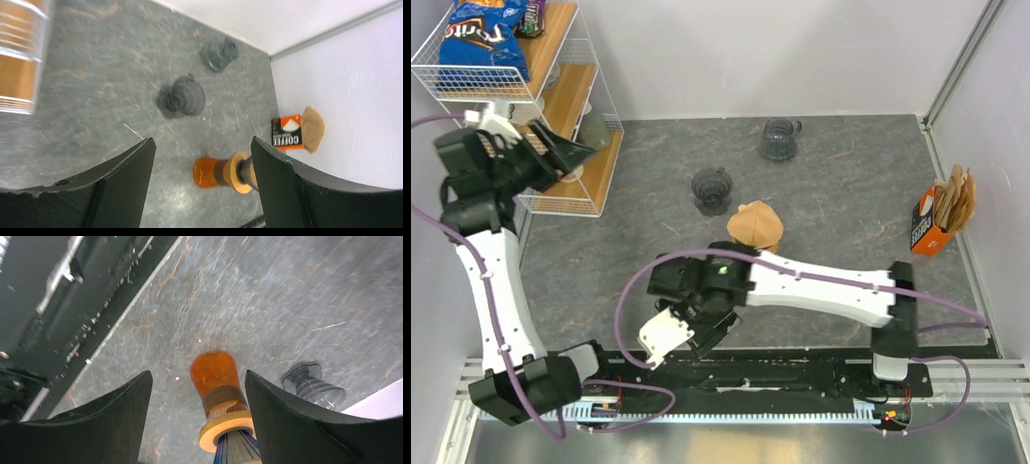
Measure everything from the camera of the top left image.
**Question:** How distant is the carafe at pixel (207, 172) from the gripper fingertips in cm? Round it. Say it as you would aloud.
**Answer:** Forty-two centimetres

